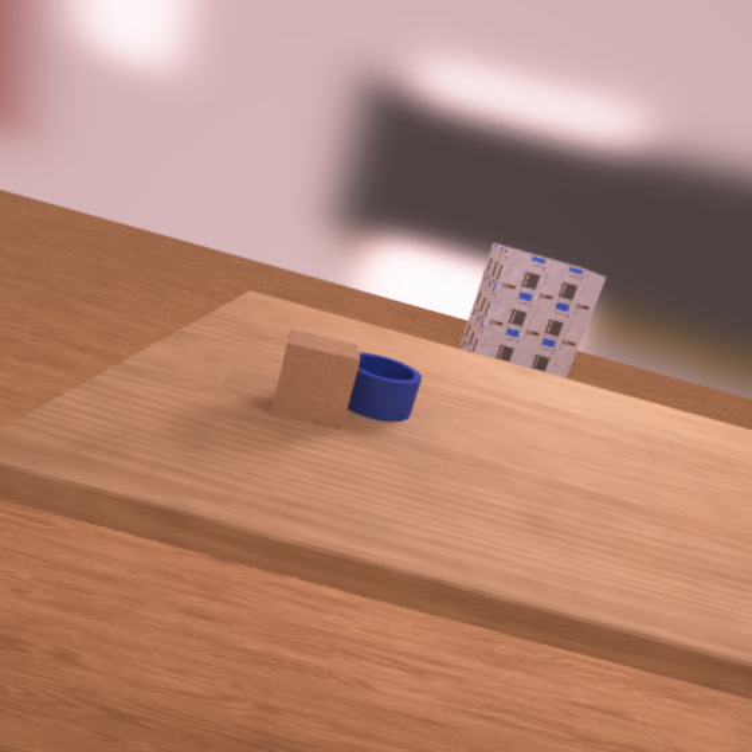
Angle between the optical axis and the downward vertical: 72 degrees
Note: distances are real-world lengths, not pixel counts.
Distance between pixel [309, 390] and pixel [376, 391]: 87 mm
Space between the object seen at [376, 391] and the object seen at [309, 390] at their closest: 9 mm
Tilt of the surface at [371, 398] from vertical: 0 degrees
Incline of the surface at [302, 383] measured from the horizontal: 90 degrees
